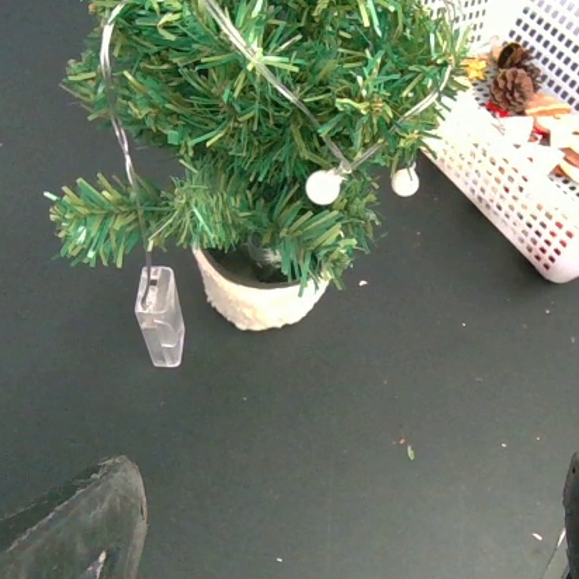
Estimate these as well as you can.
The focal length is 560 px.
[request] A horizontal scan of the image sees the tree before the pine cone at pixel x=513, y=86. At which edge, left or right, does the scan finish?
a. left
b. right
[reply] b.
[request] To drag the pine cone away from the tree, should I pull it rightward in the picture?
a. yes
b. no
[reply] a.
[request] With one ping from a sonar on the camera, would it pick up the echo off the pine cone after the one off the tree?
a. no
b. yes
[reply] b.
